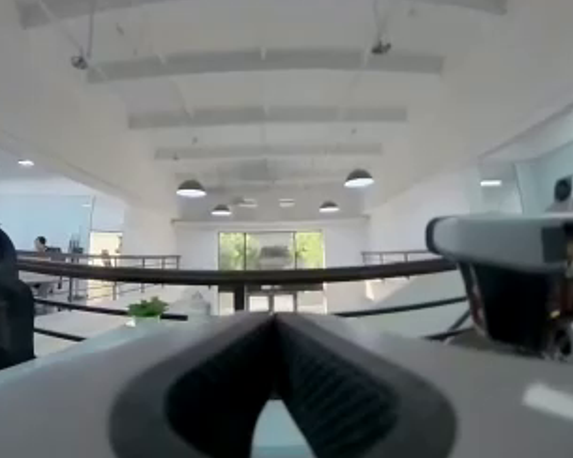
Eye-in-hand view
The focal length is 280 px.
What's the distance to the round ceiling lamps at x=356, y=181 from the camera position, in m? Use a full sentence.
The range from the camera to the round ceiling lamps at x=356, y=181 is 5.14m.
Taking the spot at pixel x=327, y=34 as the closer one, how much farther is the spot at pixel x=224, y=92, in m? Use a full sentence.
The spot at pixel x=224, y=92 sits deeper in the scene than the spot at pixel x=327, y=34, by 1.10m.
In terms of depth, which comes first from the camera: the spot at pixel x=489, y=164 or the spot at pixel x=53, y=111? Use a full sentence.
Comparing the spot at pixel x=489, y=164 with the spot at pixel x=53, y=111, the nearer to the camera is the spot at pixel x=53, y=111.
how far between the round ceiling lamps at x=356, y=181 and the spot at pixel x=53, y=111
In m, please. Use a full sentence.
Measured in 3D, the distance from the round ceiling lamps at x=356, y=181 to the spot at pixel x=53, y=111 is 5.02m.
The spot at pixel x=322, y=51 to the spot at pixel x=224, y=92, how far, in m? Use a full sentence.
The vector from the spot at pixel x=322, y=51 to the spot at pixel x=224, y=92 has a length of 1.76m.
